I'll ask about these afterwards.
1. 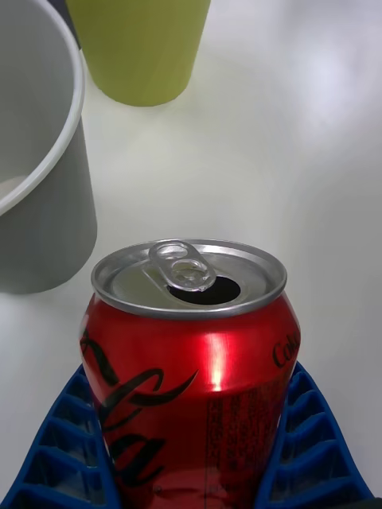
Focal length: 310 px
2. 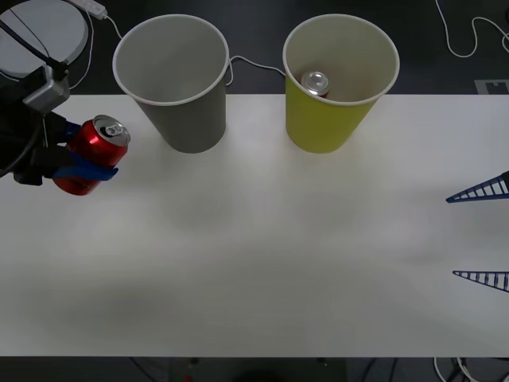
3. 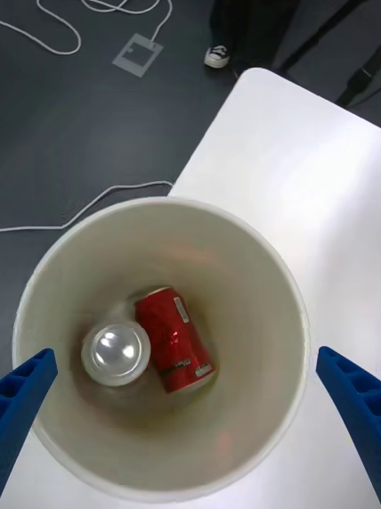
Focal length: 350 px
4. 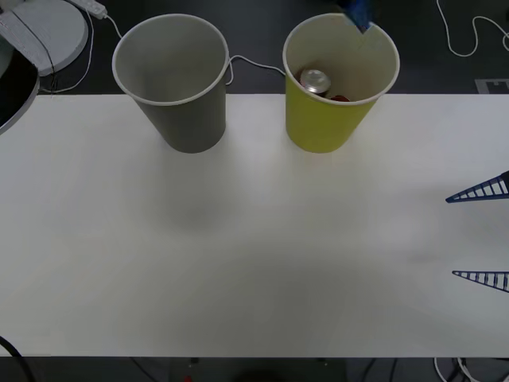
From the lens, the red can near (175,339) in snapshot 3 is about 0.37m away.
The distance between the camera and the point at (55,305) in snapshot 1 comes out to 0.36m.
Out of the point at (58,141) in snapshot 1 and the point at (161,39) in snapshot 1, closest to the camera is the point at (58,141) in snapshot 1.
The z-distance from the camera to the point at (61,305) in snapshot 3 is 0.30m.
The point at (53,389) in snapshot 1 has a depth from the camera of 0.34m.
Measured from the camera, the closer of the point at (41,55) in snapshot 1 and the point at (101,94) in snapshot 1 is the point at (41,55) in snapshot 1.
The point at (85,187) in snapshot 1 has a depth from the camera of 0.27m.
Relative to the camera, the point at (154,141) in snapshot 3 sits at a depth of 1.53m.
